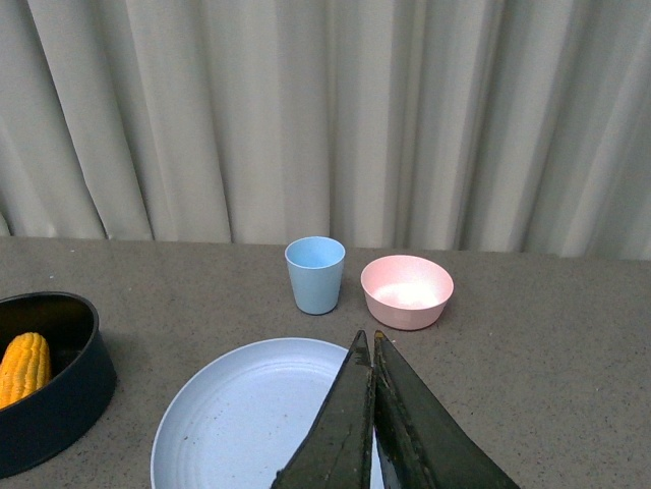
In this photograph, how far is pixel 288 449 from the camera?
14.69 inches

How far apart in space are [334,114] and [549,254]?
1.403 ft

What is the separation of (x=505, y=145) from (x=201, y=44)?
47.1 cm

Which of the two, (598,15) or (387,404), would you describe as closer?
(387,404)

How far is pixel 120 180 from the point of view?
666mm

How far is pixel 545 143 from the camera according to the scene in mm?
613

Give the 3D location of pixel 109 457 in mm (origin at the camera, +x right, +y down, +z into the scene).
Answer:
(-203, 196, 376)

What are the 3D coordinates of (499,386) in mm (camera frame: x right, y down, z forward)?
(190, 150, 439)

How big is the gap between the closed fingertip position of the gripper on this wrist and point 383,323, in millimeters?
434

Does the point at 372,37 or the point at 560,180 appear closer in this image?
the point at 372,37

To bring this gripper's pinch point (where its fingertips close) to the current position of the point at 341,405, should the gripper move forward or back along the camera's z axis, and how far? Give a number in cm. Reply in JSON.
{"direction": "back", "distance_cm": 2.7}

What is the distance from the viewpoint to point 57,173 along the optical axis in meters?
0.668

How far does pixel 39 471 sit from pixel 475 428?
411 millimetres

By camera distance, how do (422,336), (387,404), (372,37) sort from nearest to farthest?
1. (387,404)
2. (422,336)
3. (372,37)

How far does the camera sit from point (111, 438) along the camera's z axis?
394mm

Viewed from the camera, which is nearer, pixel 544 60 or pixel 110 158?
pixel 544 60

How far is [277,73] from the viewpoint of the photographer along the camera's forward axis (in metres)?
0.559

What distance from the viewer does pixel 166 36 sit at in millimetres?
542

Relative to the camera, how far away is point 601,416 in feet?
1.330

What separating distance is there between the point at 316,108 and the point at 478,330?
384 millimetres

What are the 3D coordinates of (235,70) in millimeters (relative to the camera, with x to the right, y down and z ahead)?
(-130, -257, 580)

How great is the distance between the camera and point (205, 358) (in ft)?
1.591

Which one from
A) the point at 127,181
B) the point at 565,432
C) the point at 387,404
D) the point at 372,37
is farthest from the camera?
the point at 127,181

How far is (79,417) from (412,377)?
41.9 centimetres

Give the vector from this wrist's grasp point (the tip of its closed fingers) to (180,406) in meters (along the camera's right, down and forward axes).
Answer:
(-0.150, 0.131, 0.293)

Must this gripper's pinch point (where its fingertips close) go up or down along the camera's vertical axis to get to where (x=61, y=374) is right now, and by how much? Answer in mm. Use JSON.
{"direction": "down", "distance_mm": 87}

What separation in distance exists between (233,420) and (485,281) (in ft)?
1.358
